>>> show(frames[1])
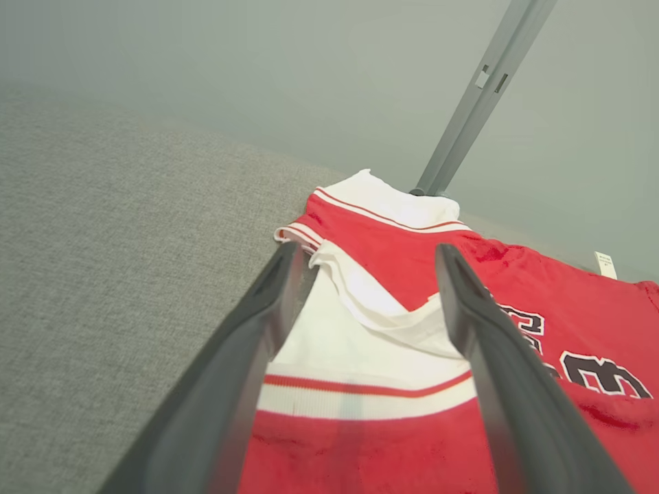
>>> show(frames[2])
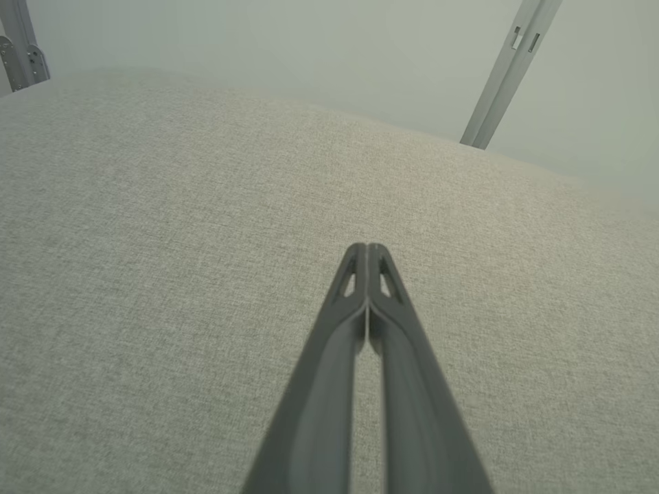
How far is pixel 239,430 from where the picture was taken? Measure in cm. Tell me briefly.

About 15.8cm from the camera.

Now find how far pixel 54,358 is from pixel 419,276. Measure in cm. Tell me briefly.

Around 20.5cm, point to point.

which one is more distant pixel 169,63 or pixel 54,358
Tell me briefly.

That would be pixel 169,63.

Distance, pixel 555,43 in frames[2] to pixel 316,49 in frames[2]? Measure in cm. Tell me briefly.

Approximately 47.5cm.

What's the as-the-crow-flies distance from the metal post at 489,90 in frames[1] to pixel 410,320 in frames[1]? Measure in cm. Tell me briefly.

roughly 56.8cm

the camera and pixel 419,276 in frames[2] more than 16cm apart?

yes

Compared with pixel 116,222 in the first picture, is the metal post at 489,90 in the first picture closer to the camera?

no

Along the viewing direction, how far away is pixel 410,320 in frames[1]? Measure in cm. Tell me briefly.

18.5cm.

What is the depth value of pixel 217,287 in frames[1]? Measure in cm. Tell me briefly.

Estimated at 19.6cm.

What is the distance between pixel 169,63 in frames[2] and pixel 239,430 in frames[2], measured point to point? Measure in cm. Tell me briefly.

I get 80.3cm.

